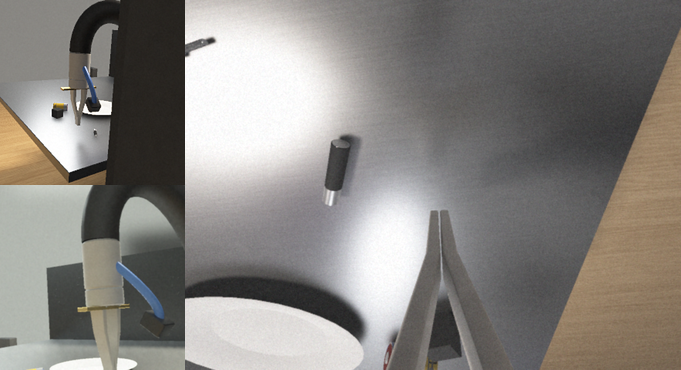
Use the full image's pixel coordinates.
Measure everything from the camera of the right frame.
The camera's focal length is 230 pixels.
Question: Any idea how far the battery located at [335, 171] is from the block located at [444, 338]? [cm]
Answer: 19.9

Question: distance from camera to the block located at [444, 338]? [cm]
Answer: 22.5

Question: Determine whether the plate located at [264, 337] is positioned at a distance of less than 10 centimetres from the camera.
Answer: No.

